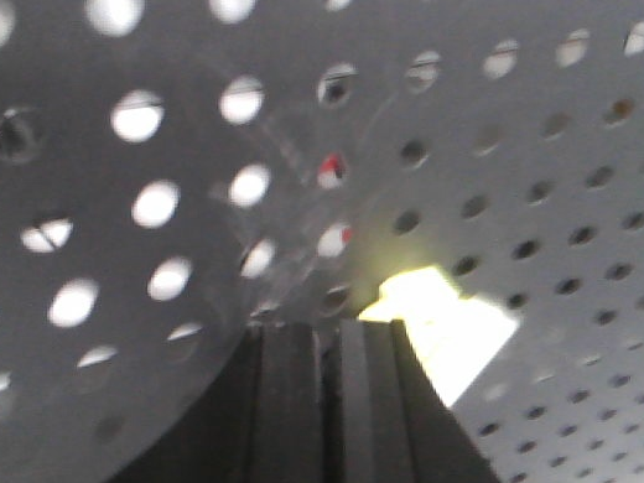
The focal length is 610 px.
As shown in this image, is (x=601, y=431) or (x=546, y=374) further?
(x=601, y=431)

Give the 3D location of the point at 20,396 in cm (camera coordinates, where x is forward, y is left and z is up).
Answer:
(11.7, 5.6, -2.9)

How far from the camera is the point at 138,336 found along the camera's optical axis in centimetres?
11.9

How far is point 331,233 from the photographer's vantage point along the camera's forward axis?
123 millimetres

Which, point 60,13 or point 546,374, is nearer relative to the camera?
point 60,13

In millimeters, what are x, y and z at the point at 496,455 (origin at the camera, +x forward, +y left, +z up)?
(196, -54, -67)

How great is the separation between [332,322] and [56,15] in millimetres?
82

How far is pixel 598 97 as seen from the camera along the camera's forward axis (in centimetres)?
12.8

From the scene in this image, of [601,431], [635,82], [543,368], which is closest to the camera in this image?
[635,82]

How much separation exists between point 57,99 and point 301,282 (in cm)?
5.9

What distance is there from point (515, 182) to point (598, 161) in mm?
22

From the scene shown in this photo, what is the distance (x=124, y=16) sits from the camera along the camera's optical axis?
3.39 inches

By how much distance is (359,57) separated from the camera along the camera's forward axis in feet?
0.339

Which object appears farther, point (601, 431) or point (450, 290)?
point (601, 431)

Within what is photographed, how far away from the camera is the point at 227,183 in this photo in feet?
0.353

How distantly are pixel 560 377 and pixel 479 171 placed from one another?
88 millimetres

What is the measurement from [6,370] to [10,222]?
3.1 centimetres

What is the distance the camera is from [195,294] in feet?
0.389

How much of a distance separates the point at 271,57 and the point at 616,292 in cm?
12.3

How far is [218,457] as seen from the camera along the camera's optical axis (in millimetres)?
75

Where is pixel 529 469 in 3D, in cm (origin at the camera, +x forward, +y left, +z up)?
(21.1, -7.0, -7.6)

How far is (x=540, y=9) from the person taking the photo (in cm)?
11.1

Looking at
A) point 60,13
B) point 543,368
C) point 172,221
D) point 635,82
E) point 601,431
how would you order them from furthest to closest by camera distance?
point 601,431 → point 543,368 → point 635,82 → point 172,221 → point 60,13
